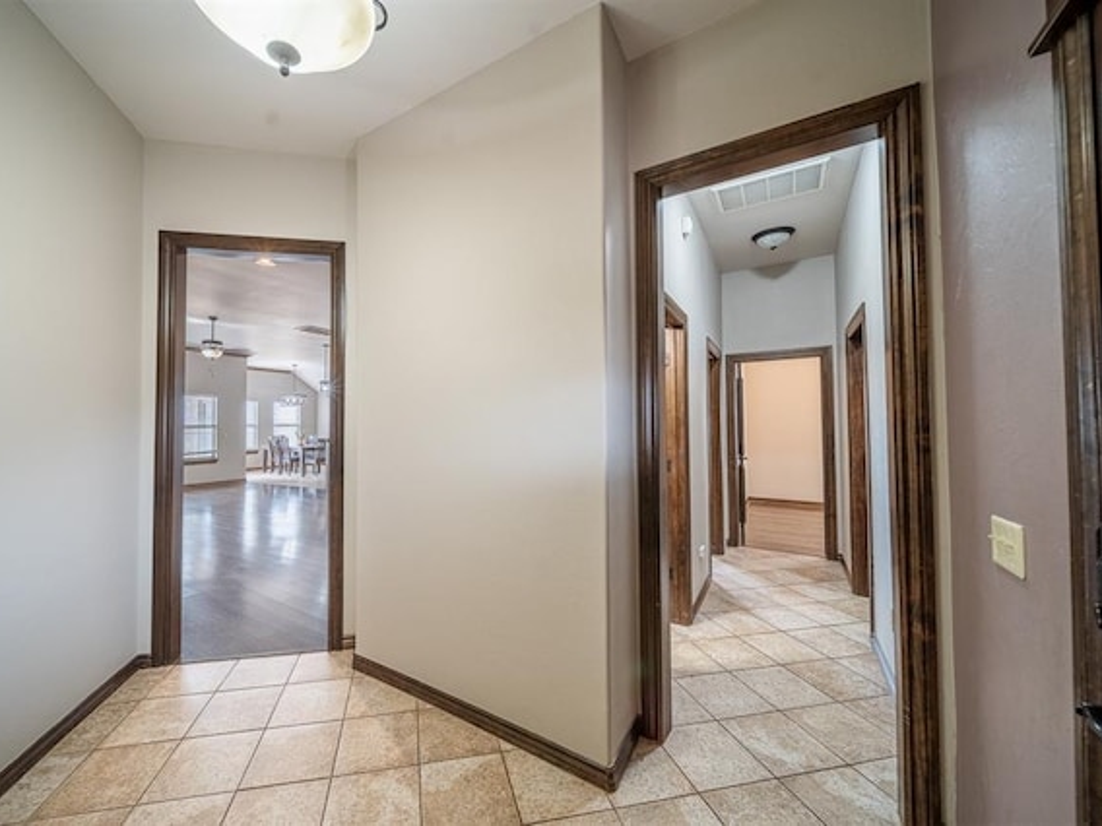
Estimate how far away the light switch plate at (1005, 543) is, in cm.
101.2
